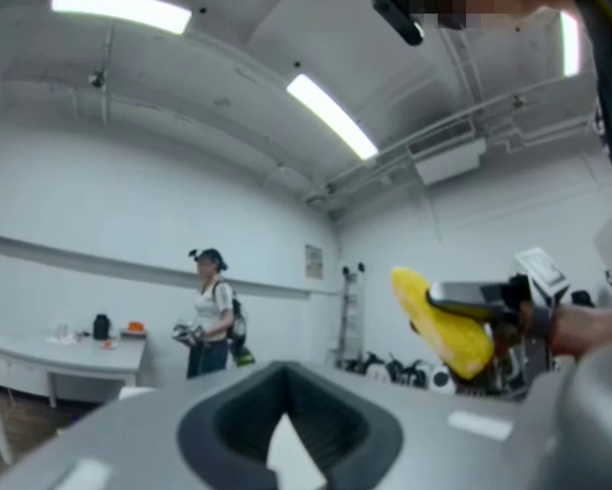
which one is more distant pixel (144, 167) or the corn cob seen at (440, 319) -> pixel (144, 167)
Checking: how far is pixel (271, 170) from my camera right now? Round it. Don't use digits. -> nine feet
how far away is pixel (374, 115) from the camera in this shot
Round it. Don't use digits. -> seven feet
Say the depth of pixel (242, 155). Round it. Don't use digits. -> eight feet
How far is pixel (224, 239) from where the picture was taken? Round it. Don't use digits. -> seven feet
